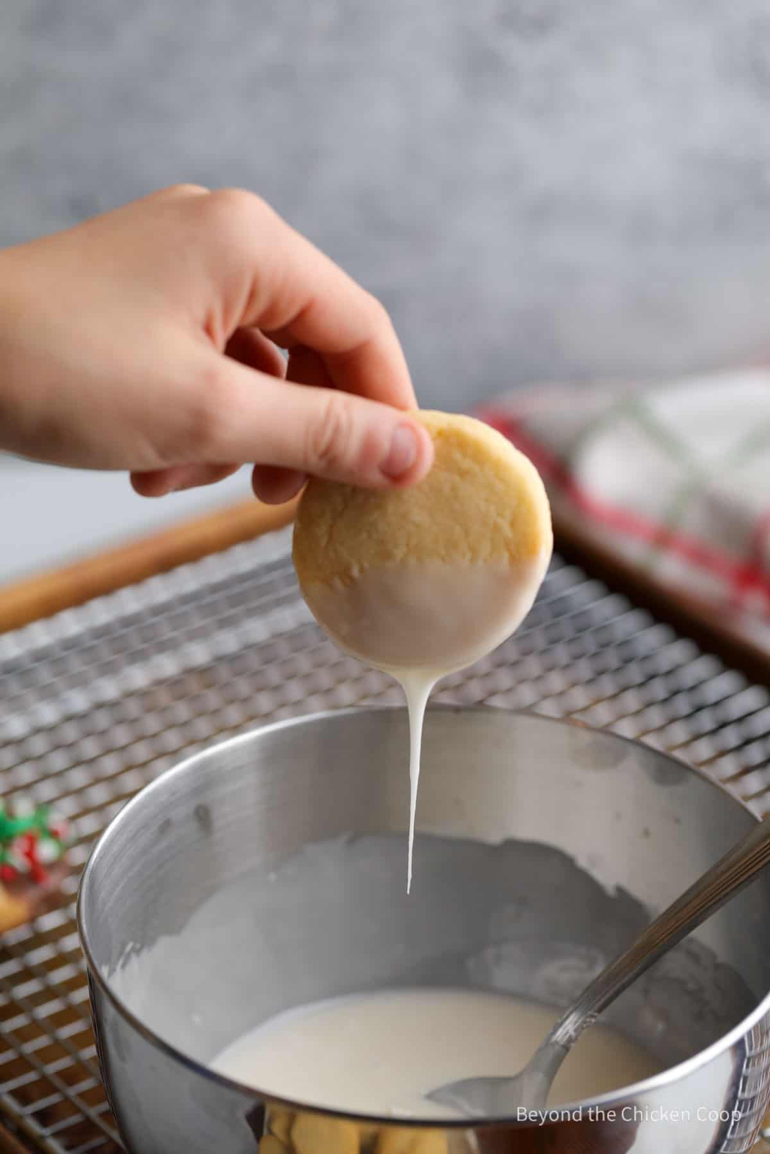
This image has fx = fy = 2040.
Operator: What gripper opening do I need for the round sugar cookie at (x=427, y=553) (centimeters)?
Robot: 6.1
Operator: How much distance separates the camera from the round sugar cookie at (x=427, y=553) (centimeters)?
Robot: 46.8
